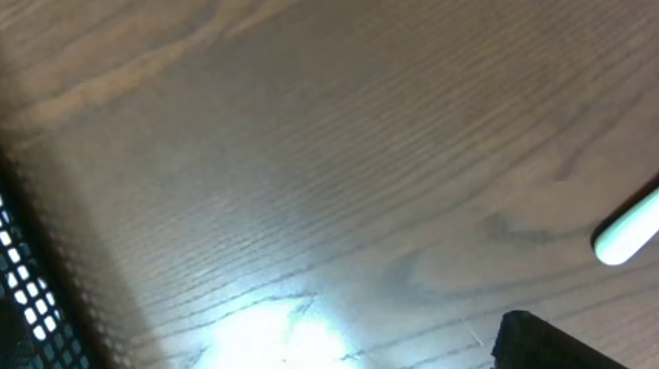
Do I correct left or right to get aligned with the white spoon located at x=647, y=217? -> Right
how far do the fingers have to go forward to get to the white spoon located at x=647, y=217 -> 19.8 cm
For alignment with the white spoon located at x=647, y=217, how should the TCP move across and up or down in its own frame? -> Right 24.4 cm / down 9.0 cm
